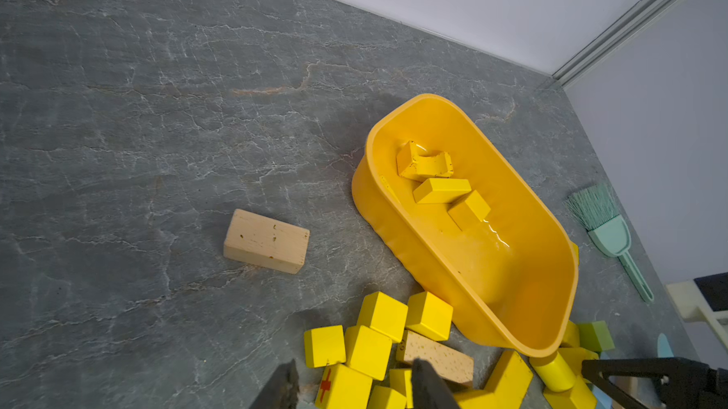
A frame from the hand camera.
Suppose you drive the end effector forward by 3 in. Would you still come up short of the red-cross yellow block at pixel 344,392? Answer: No.
What would it take, sideways and vertically, for the arm to point at the red-cross yellow block at pixel 344,392? Answer: 0.1 in to the left and 3.9 in down, then it's aligned.
